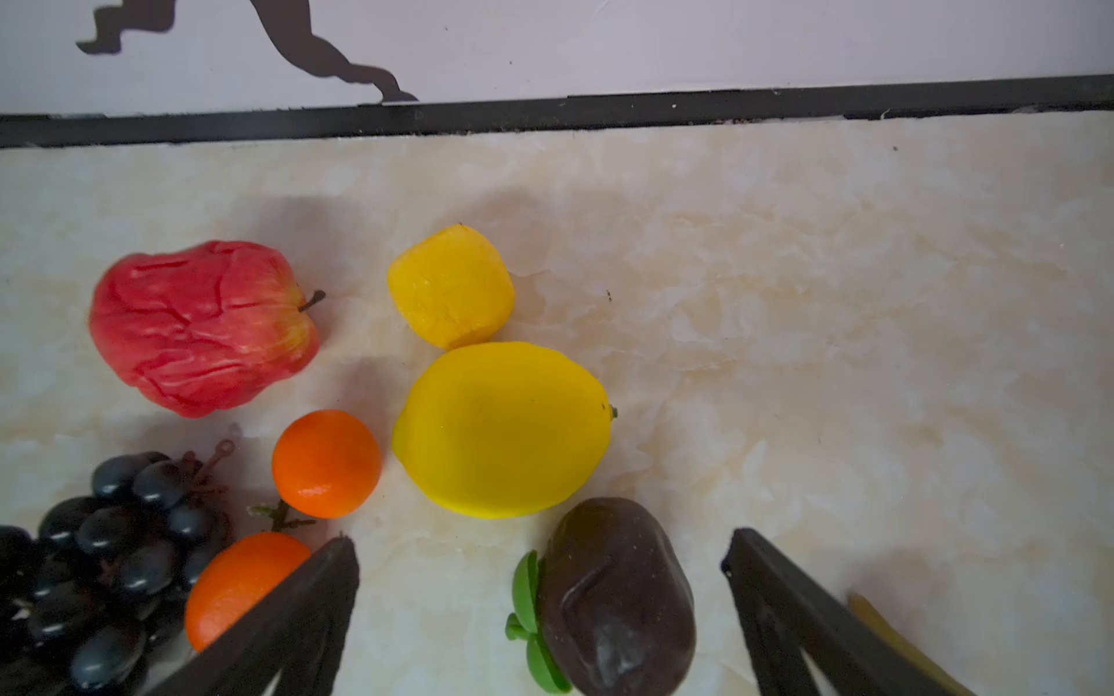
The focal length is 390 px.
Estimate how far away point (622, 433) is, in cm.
19.1
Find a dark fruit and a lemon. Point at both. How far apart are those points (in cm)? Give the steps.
Dark fruit: at (110, 535), depth ≈ 14.8 cm
Lemon: at (501, 438), depth ≈ 13.9 cm
Offset in the image plane ≈ 15.4 cm
Depth offset = 14.8 − 13.9 = 0.9 cm
Straight-line distance = √(offset in the image plane² + depth offset²) = √(15.4² + 0.9²) = 15.4 cm
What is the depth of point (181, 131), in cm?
25.9
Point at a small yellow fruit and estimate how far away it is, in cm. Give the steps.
Pixel: (450, 286)
Edges: (405, 318), (503, 264)
Span in pixels = √((503 − 405)² + (318 − 264)²) = 112 px
True span ≈ 4.8 cm
Depth = focal length × true span / span in pixels = 390 × 4.8 / 112 = 16.7 cm
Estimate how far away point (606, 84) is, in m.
0.260
